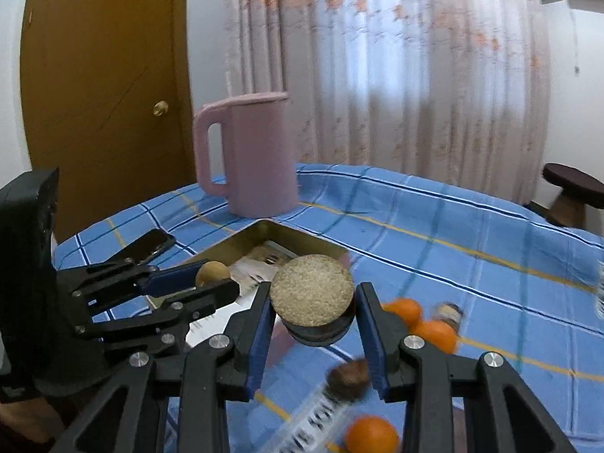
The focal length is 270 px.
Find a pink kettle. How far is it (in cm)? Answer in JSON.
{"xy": [259, 186], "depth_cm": 46.5}
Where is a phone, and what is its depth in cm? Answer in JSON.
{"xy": [153, 242], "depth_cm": 39.9}
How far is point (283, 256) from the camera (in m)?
0.372
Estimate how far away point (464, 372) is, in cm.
6.3
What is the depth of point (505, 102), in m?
1.447
